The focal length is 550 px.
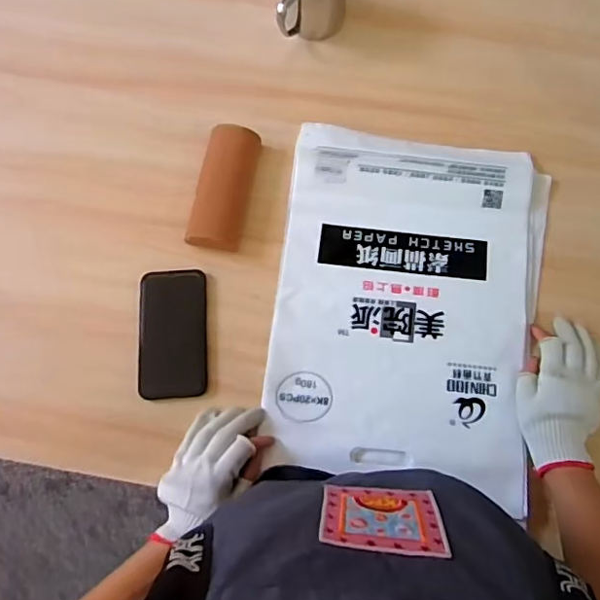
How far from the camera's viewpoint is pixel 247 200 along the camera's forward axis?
2.252 ft

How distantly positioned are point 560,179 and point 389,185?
0.747 feet

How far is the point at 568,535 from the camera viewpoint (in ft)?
1.709

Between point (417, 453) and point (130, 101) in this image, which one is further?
point (130, 101)

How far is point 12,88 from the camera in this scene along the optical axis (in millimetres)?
769

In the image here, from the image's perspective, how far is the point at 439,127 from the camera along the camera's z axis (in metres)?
0.709

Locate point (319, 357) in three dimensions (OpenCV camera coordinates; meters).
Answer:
(0.024, 0.066, 0.634)

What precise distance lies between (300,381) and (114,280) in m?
0.263

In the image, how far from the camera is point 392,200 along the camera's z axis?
2.208 ft

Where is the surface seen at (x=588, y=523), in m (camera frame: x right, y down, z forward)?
(0.281, 0.218, 0.510)

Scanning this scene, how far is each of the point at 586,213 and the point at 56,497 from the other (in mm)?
1324

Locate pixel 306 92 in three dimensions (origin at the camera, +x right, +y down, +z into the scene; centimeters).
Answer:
(1.0, -27.3, 72.1)

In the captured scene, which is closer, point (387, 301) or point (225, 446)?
point (225, 446)

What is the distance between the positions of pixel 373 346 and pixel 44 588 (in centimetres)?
117.3

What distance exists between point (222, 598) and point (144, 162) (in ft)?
1.883

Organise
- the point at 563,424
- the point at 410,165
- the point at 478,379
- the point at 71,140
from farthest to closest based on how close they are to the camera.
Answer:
the point at 71,140, the point at 410,165, the point at 478,379, the point at 563,424

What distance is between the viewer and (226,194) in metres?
0.669

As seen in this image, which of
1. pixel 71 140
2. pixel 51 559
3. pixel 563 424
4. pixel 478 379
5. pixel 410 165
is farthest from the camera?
pixel 51 559

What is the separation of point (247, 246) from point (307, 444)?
248 millimetres

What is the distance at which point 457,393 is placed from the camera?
614 millimetres

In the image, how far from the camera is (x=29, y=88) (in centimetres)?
77.0

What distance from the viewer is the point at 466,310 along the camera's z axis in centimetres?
63.2

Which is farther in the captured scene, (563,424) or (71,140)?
(71,140)
